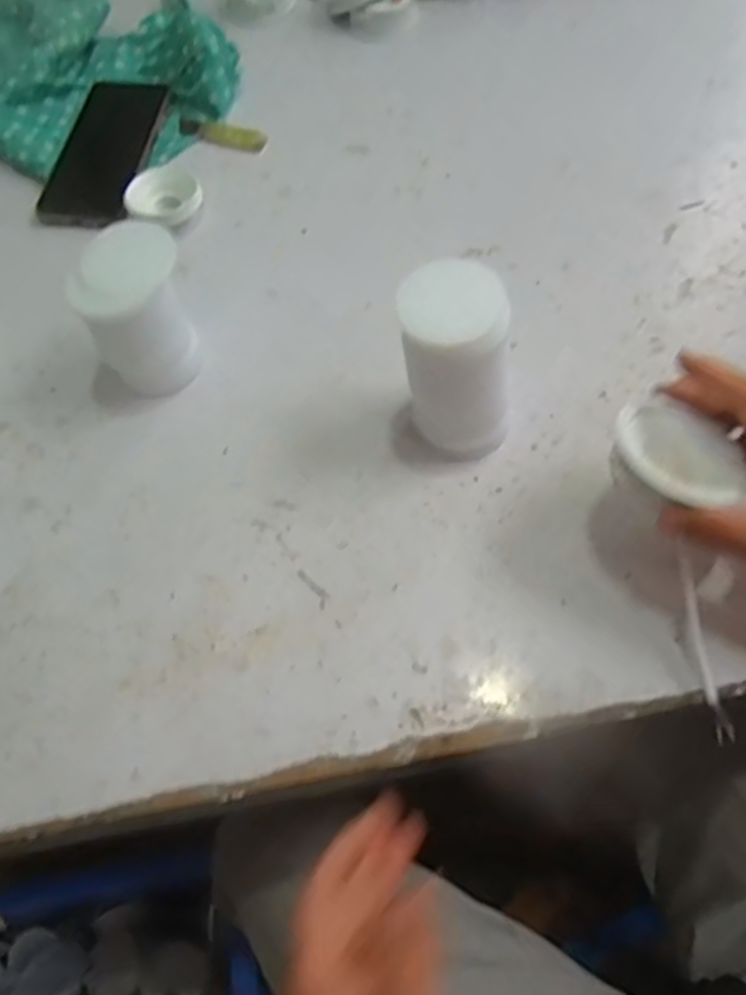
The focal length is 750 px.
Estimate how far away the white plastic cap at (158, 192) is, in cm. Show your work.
Edge pixels: (123, 197), (203, 197)
Actual size: about 6.3 cm
Apparent size = 203 - 123 = 80 px
Distance from the camera = focal length * actual size / apparent size = 750 * 6.3 / 80 = 59.1 cm
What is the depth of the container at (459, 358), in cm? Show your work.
Edge pixels: (457, 258), (457, 457)
Actual size: about 11.8 cm
Apparent size = 457 - 258 = 199 px
Distance from the camera = focal length * actual size / apparent size = 750 * 11.8 / 199 = 44.5 cm
